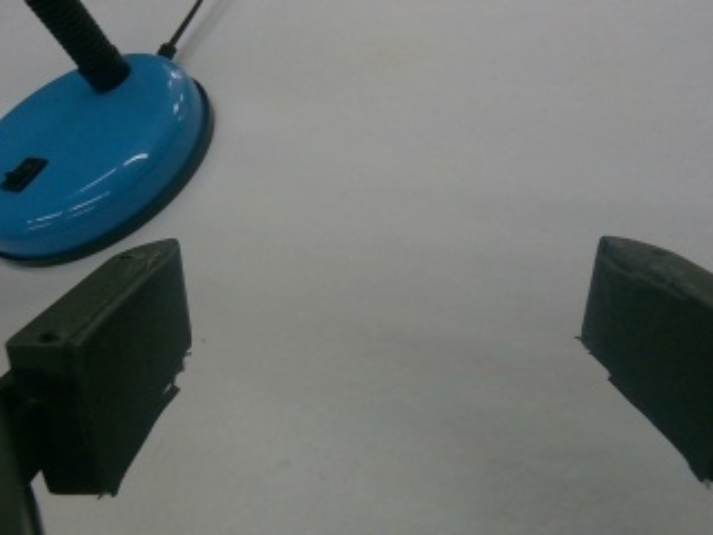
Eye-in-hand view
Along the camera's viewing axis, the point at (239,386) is 17.1 cm out.
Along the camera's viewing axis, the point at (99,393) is 6.8 cm out.
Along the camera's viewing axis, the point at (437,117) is 22.2 cm out.
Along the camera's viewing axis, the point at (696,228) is 16.2 cm out.
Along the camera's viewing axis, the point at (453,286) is 17.2 cm out.
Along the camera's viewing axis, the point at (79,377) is 6.4 cm out.
